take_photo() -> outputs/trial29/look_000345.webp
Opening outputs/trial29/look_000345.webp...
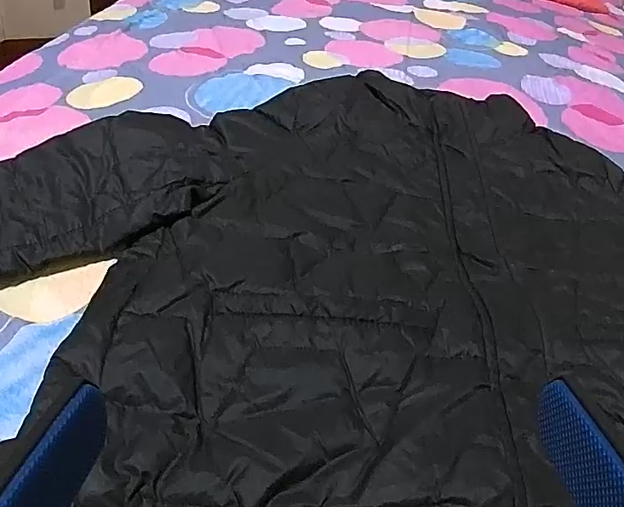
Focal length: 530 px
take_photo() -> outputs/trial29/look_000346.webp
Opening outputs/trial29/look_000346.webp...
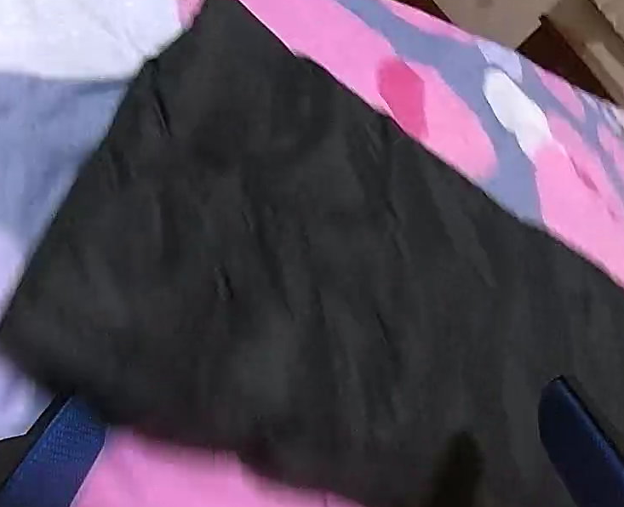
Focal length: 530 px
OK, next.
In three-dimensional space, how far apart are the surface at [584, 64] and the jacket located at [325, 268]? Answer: The distance of the surface at [584, 64] from the jacket located at [325, 268] is about 163.1 centimetres.
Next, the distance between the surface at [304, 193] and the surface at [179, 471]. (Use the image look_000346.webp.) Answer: The surface at [304, 193] and the surface at [179, 471] are 8.1 centimetres apart.
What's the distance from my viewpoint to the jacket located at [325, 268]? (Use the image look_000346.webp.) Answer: Seen from the camera, the jacket located at [325, 268] lies at a depth of 13.6 centimetres.
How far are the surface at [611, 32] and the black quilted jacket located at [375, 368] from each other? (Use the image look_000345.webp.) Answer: The distance of the surface at [611, 32] from the black quilted jacket located at [375, 368] is about 119.2 centimetres.
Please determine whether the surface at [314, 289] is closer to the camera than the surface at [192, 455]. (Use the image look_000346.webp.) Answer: no
